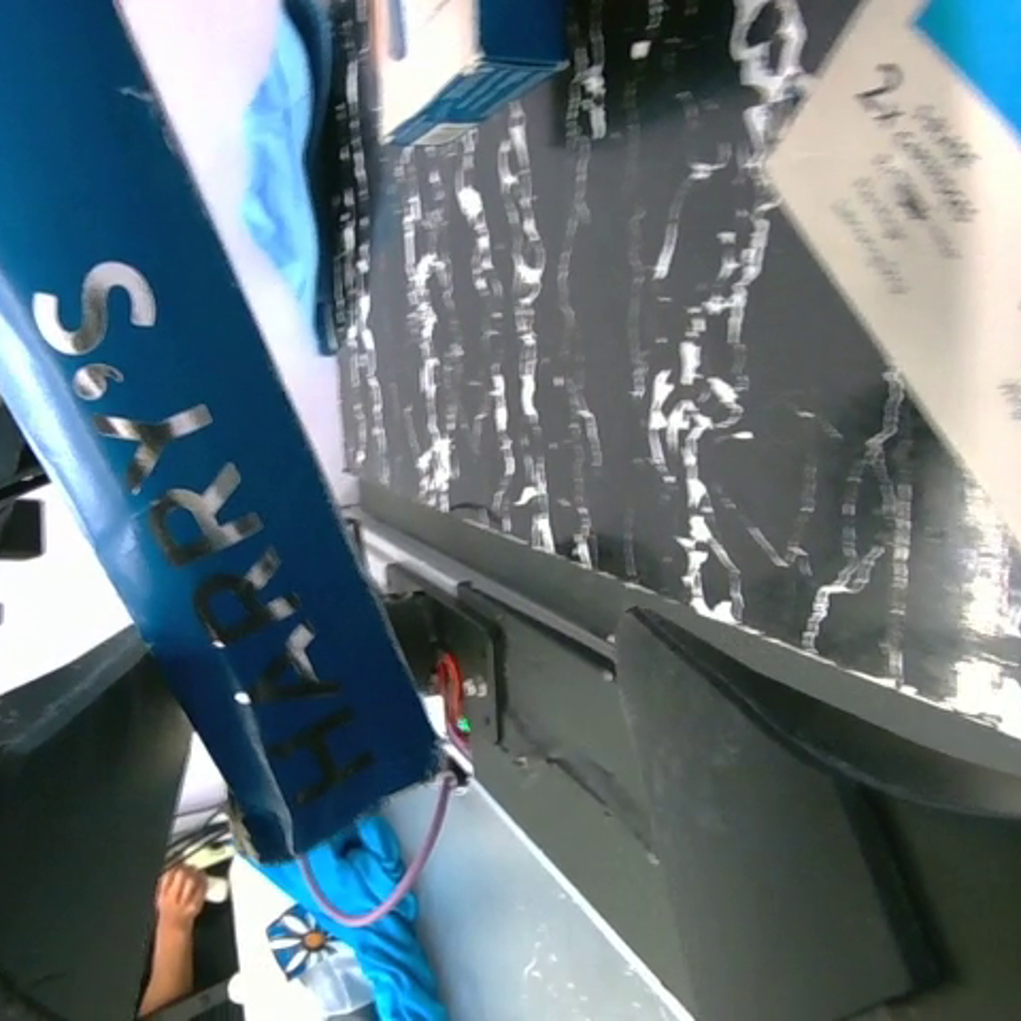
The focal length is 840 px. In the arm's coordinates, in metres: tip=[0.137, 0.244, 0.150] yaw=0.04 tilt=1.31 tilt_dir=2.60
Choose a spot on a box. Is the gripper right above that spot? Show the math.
Box: pixel (452, 58)
Spot straight below the gripper: (992, 542)
Gap right in the picture: about -0.178 m
Gap up in the picture: about 0.130 m
Picture right, in the arm's axes = (cos(yaw), sin(yaw)) = (cos(0.04), sin(0.04)) = (0.999, 0.040)
Picture up, in the arm's axes = (-sin(yaw), cos(yaw)) = (-0.040, 0.999)
Move = gap right * picture right + gap up * picture up = -0.178 * (0.999, 0.040) + 0.130 * (-0.040, 0.999) = (-0.183, 0.123) m
New position = tip + move = (0.137, 0.244) + (-0.183, 0.123) = (-0.046, 0.367) m
Distance to move = sqrt((-0.183)^2 + 0.123^2) = 0.220 m
Lined up (within 0.02 m)? 0.220 >= 0.02, so no
